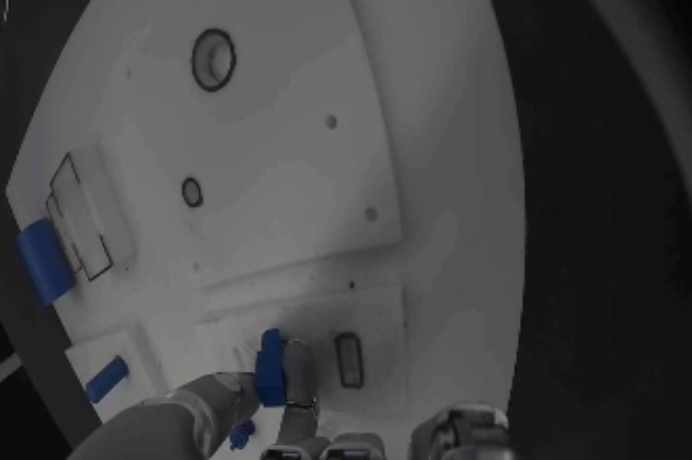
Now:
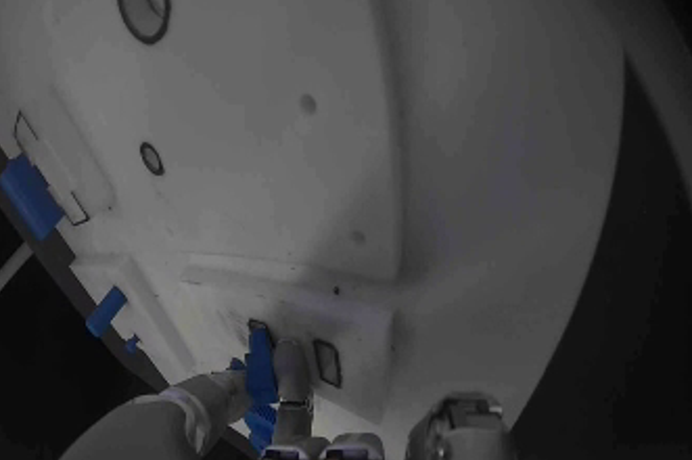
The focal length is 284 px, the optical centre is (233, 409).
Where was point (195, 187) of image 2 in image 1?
[231, 210]
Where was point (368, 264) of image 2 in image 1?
[380, 236]
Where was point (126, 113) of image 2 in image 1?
[173, 156]
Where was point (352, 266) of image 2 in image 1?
[367, 243]
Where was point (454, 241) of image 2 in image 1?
[435, 205]
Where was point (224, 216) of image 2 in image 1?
[256, 232]
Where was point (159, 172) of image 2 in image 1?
[198, 204]
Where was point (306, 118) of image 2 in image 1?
[329, 133]
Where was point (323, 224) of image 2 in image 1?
[342, 214]
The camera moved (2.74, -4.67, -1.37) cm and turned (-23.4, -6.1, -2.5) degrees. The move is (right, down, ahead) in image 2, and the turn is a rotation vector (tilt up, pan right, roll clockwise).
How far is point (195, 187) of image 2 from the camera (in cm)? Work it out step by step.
Match in image 1: (231, 210)
Lens distortion: too large to triangulate
Estimated depth ≈ 9.2 cm
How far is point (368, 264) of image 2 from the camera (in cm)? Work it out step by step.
Match in image 1: (380, 236)
Lens distortion: too large to triangulate
Estimated depth ≈ 7.0 cm
